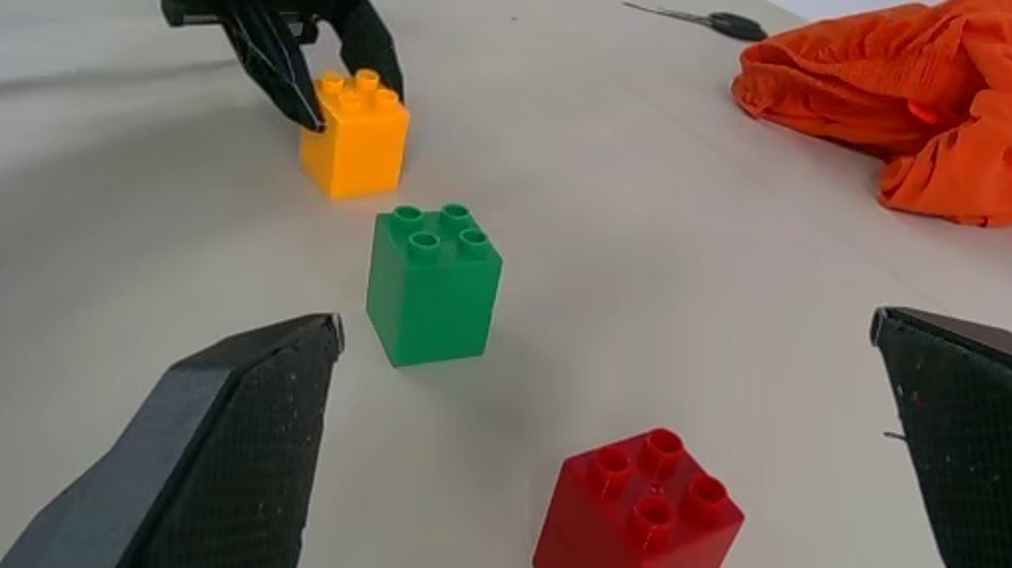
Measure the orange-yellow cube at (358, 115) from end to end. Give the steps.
Physical size ≈ 5.1 cm
Edges: (343, 196), (367, 70)
Size in the image = √((367 − 343)² + (196 − 70)²) = 128 px
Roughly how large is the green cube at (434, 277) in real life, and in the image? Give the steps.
Physical size ≈ 4.9 cm
Edges: (434, 212), (434, 361)
Size in the image = 361 − 212 = 149 px
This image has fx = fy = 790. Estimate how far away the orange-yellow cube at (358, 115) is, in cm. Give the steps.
Depth = focal length × physical size / size in the image = 790 × 5.1 / 128 = 31.5 cm
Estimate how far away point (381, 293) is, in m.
0.25
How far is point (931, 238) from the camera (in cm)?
43.7
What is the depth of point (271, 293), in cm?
26.3
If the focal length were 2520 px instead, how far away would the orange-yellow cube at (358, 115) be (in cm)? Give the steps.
Depth = focal length × physical size / size in the image = 2520 × 5.1 / 128 = 100.4 cm
